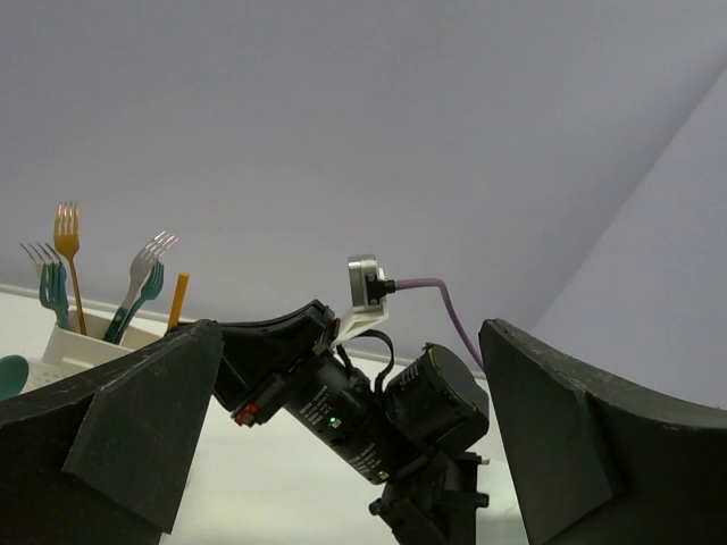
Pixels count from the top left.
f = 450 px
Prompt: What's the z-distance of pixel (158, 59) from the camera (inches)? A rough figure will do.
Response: Roughly 23in.

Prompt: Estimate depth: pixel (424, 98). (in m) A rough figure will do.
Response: Pixel (424, 98) sits about 0.71m away.

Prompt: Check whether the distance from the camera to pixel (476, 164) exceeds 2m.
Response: Nope

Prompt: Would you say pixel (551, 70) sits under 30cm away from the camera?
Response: Nope

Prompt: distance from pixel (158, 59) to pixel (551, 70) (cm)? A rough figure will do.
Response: That's roughly 61cm.

